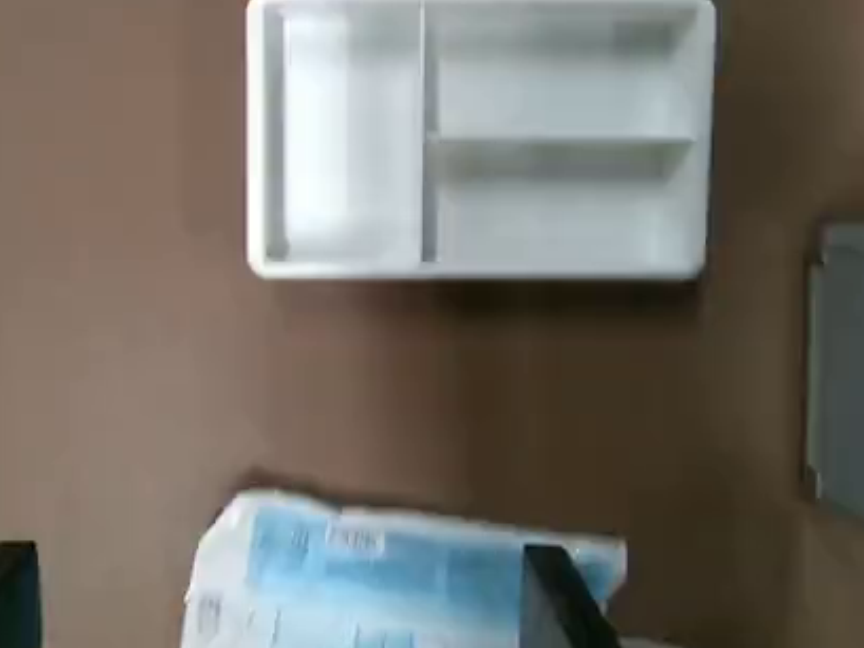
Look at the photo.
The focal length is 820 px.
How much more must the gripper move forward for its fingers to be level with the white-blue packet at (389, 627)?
288 millimetres
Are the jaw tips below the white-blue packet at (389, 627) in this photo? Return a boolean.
False
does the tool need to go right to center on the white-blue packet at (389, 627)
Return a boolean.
True
